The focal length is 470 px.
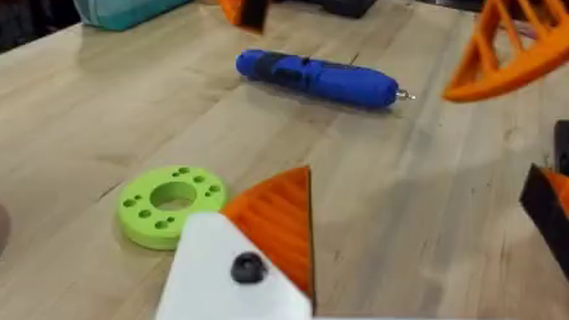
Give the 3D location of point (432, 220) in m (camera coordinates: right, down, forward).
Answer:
(0.133, 0.054, 0.411)

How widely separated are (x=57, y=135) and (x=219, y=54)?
267 mm

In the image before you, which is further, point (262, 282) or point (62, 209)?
point (62, 209)

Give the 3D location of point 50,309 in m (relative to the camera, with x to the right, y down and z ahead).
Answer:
(-0.159, 0.102, 0.328)

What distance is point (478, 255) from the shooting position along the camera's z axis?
0.380 metres

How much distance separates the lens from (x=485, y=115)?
56.9cm

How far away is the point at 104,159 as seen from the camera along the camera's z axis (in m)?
0.469

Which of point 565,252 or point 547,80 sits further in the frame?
point 547,80

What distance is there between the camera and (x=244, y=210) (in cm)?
16.2

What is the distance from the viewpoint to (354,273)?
361 millimetres

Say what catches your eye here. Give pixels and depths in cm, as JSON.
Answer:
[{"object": "screwdriver", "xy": [319, 74], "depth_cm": 56.6}]

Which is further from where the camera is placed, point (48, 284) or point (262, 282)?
point (48, 284)

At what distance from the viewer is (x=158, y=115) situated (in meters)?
0.538

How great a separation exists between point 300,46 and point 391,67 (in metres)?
0.145

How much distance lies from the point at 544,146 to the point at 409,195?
7.88 inches

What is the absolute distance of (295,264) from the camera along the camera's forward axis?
139 millimetres

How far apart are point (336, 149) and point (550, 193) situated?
33.3 cm

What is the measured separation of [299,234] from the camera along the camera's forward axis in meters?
0.151
